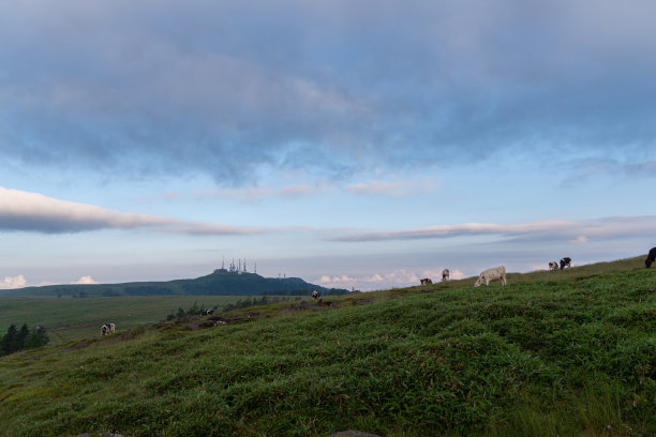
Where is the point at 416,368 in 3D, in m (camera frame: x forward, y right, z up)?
(8.60, 2.31, -3.93)

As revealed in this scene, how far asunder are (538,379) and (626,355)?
2.16 m

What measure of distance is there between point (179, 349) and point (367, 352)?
1381cm

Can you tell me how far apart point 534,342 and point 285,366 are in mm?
7937

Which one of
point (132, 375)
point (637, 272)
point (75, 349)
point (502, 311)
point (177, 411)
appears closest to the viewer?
point (177, 411)

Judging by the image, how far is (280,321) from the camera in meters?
23.5

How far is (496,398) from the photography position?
748cm

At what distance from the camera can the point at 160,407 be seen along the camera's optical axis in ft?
29.4

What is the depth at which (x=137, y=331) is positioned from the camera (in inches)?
1594

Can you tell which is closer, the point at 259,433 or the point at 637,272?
the point at 259,433

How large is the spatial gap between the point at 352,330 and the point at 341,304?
22.2 m

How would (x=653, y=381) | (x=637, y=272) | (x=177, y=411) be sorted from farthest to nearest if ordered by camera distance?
(x=637, y=272) → (x=177, y=411) → (x=653, y=381)

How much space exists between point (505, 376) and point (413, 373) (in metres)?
2.22

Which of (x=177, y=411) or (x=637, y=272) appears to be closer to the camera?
(x=177, y=411)

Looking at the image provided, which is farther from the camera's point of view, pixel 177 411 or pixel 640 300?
pixel 640 300

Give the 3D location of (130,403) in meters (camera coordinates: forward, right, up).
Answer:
(9.94, -5.97, -5.58)

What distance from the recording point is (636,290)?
14.5m

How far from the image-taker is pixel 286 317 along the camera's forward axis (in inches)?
1064

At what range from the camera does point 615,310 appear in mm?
11312

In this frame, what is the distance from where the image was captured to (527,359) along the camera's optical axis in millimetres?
8781

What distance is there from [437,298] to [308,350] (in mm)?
10081

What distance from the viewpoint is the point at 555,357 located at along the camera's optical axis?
9.08 m

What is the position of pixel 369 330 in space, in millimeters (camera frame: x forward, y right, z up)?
(14773, 1852, -5027)
